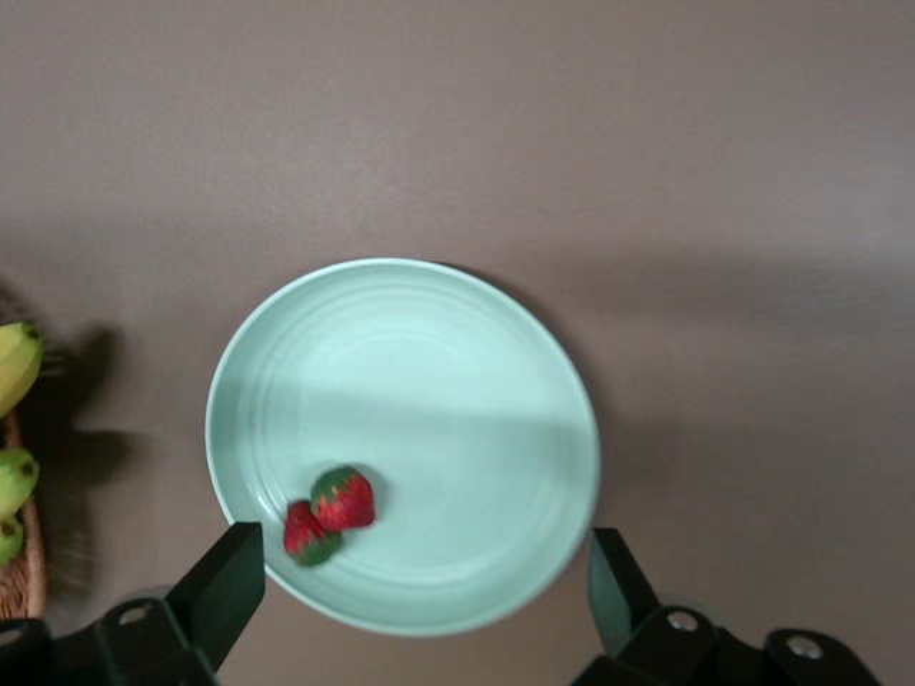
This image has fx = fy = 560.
[request] right or left: where does the red strawberry near x=340, y=493 have to go to get to the wicker basket near x=23, y=578?
[reply] left
[request] quick one: does the pale mint-green plate near x=402, y=370 move right or left to get to the wicker basket near x=23, y=578?
[reply] left
[request] If the robot picked up the red strawberry near x=340, y=493, which way would it have to carry it in the image to reach the pale mint-green plate near x=402, y=370, down or up?
[reply] up
[request] Is the red strawberry near x=340, y=493 narrow enough for fingers limited to a 4.9cm opening?
[reply] yes
